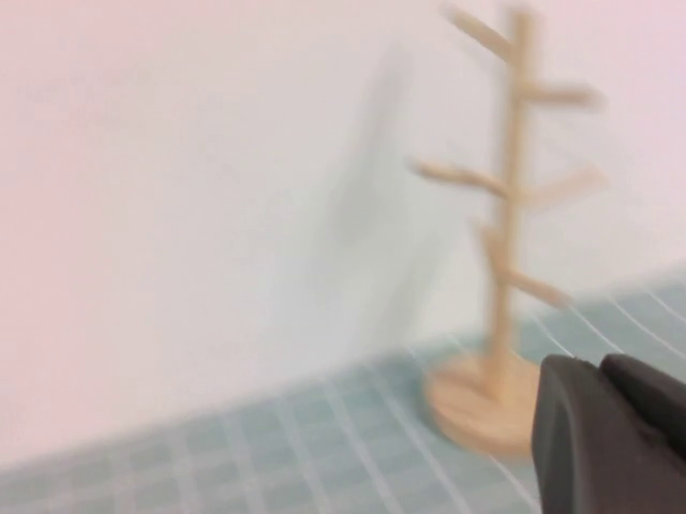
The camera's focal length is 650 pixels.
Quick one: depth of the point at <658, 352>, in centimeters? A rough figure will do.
64 centimeters
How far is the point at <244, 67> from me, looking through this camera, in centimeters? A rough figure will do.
48 centimeters
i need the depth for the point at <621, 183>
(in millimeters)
680 millimeters
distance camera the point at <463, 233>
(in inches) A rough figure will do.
25 inches
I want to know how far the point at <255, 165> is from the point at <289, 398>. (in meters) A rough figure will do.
0.23 meters
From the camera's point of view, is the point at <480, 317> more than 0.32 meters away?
yes
